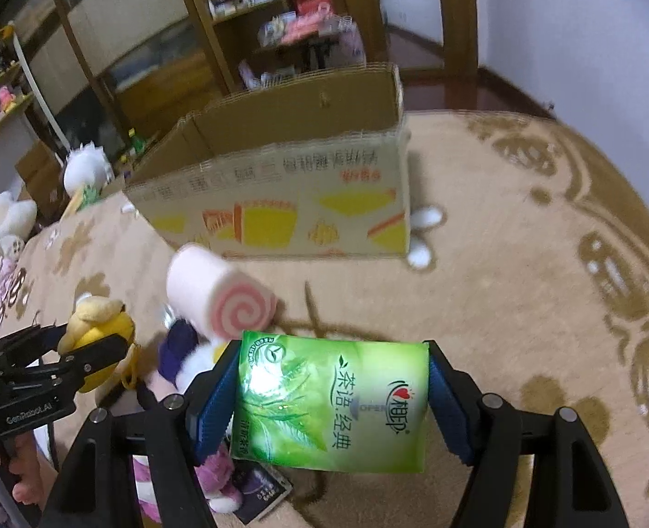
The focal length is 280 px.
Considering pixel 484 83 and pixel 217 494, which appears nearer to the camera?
pixel 217 494

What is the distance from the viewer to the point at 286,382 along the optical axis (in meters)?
0.09

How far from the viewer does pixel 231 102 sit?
0.875 feet

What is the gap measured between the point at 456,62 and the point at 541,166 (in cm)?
185.0

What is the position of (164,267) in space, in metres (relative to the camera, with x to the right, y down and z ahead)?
(-0.187, 0.004, 0.293)

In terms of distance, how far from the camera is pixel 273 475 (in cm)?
12.9

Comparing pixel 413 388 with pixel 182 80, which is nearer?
pixel 413 388

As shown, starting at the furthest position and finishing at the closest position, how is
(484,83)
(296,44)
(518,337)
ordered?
(484,83), (296,44), (518,337)

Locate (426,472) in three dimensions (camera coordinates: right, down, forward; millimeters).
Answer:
(61, 125, 128)

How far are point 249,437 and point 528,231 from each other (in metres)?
0.25

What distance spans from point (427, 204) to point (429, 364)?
0.19 meters

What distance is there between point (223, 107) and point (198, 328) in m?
0.24

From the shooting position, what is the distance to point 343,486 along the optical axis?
137mm

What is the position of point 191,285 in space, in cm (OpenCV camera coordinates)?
(-8.4, 1.3, 16.5)

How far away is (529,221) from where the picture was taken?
20.2cm

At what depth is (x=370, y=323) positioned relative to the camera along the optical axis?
0.642ft

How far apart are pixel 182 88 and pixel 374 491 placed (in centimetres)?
160.1

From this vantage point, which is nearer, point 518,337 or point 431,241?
point 518,337

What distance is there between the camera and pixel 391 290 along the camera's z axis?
0.21m

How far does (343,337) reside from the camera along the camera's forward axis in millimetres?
195

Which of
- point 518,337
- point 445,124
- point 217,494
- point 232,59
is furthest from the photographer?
point 232,59

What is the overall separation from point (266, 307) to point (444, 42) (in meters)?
2.04

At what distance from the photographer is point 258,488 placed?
0.13 metres
